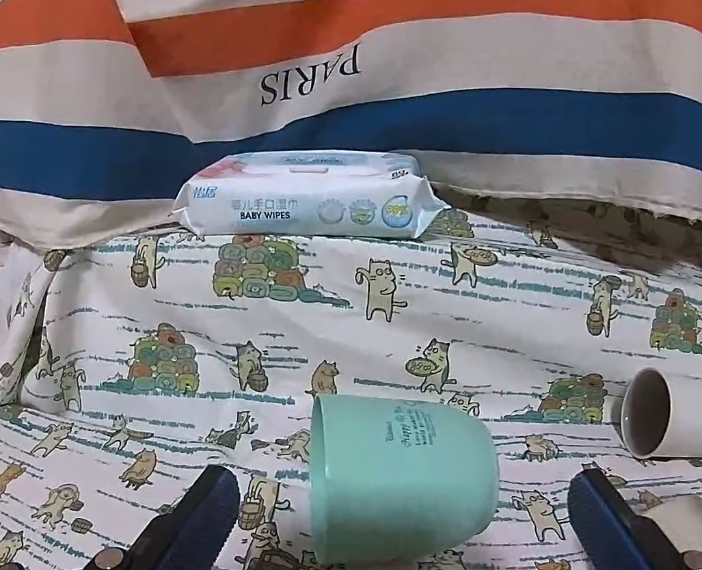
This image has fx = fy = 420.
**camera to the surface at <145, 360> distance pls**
35.3 cm.

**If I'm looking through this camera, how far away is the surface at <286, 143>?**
41.2 cm.

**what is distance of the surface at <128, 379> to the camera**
34.9 cm.

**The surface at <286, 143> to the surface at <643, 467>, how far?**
45.5 cm.

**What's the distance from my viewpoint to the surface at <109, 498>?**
22.4 cm.

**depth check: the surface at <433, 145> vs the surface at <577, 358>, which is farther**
The surface at <433, 145>.

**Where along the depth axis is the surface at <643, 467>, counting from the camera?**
27.0 cm.

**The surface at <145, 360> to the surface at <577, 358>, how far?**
39.1 cm.

